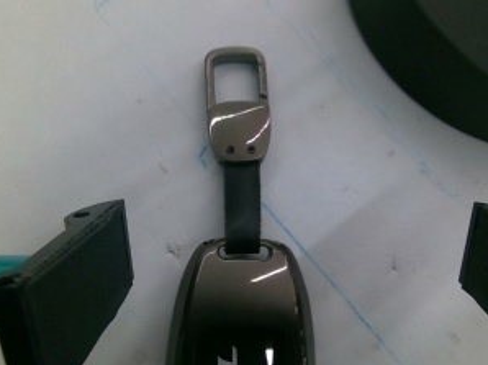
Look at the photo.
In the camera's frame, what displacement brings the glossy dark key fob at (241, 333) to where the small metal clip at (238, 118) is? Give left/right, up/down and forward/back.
0.2 centimeters to the left, 6.3 centimeters up, 2.1 centimeters forward
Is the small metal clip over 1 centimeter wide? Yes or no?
yes
